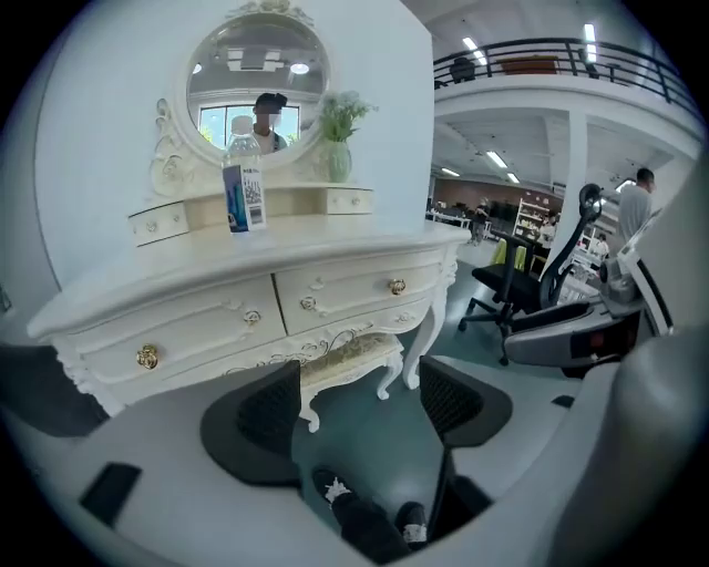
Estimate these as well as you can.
- Please tell me whether the matching stool near 352,352 or point 305,284 is farther from the camera.
(A) point 305,284 (B) the matching stool near 352,352
- B
- how far away is the matching stool near 352,352 from point 242,321
(A) 157 mm (B) 327 mm (C) 76 mm (D) 681 mm
- B
- distance from camera to point 458,222?
(A) 3340 mm (B) 2351 mm (C) 4745 mm (D) 6741 mm
- C
- whether point 301,344 is farther from the viewer than point 360,388
(A) No (B) Yes
- A
- What's the depth of point 242,321 in this frame?
(A) 206 mm (B) 126 mm
- A
- Is point 413,248 located more distant from the camera compared to point 482,215?
(A) No (B) Yes
- A
